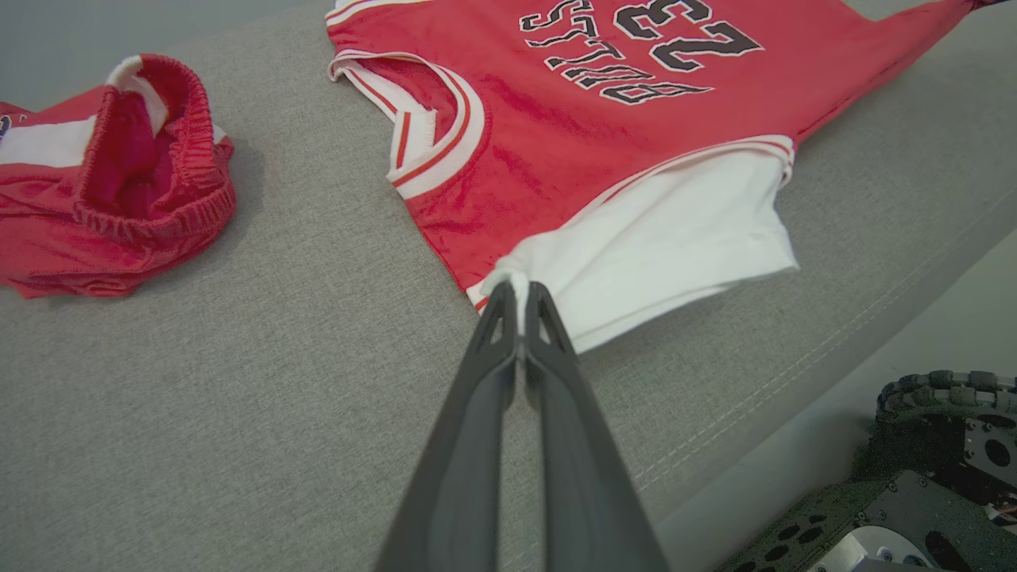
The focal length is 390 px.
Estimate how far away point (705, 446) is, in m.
0.191
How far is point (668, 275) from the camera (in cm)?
12.3
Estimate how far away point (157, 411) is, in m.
0.181
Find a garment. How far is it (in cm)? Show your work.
Pixel: (117, 199)
Edges: (114, 70), (119, 294)
Span in pixels = sqrt((119 - 114)^2 + (294 - 70)^2) = 224 px
True span: about 11.3 cm
Depth = focal length * true span / span in pixels = 390 * 11.3 / 224 = 19.7 cm
